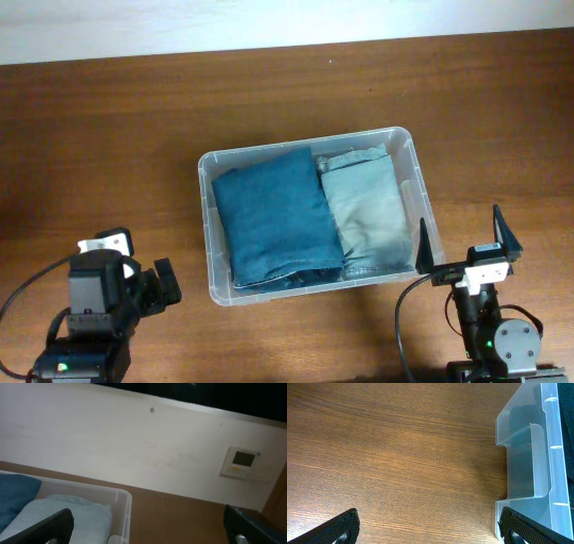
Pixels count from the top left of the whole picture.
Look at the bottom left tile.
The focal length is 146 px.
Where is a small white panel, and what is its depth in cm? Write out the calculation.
Location: (245, 461)
Endpoints: (225, 457), (254, 467)
Span in the image = √((254 − 225)² + (467 − 457)²) = 31 px
Actual span ≈ 12.7 cm
Depth = focal length × actual span ÷ span in the image = 146 × 12.7 ÷ 31 = 59.8 cm
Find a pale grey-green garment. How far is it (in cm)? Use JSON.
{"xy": [87, 519], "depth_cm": 24.6}
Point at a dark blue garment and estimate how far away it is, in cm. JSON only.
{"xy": [13, 495], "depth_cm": 24.2}
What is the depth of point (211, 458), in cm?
61.4
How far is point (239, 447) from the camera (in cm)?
58.8
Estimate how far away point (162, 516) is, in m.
0.492
